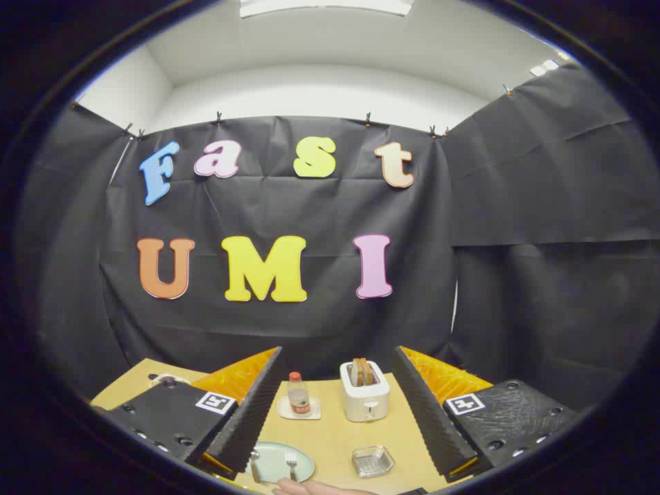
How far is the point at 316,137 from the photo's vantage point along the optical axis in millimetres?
1043

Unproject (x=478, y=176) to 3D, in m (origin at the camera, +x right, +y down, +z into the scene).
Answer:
(0.661, -0.377, 0.787)

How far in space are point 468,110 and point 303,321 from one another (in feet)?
6.411

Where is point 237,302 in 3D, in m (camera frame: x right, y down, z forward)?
(-0.390, 0.261, 0.844)

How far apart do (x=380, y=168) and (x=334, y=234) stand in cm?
48.2

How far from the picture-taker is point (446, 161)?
1.036m

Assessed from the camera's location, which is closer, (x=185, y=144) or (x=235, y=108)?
(x=185, y=144)

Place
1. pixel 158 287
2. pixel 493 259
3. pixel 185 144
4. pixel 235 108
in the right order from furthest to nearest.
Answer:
pixel 235 108, pixel 185 144, pixel 158 287, pixel 493 259

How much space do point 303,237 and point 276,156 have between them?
0.491 meters

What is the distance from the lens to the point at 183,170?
35.20 inches

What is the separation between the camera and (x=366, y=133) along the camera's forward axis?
3.609ft

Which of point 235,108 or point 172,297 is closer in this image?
point 172,297

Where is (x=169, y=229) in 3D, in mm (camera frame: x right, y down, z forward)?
(-763, -104, 841)

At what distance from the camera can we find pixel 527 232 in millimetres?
524

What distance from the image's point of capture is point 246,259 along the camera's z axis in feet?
2.873

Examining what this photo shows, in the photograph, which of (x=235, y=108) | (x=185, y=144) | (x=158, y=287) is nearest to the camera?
(x=158, y=287)

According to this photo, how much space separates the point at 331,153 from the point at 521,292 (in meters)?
1.101

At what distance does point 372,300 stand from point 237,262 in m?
0.595

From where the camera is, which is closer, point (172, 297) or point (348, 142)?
point (172, 297)

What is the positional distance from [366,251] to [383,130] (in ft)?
2.746

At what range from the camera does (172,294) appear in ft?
2.597

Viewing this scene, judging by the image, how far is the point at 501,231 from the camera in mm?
659

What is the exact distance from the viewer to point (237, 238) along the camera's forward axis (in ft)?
2.902
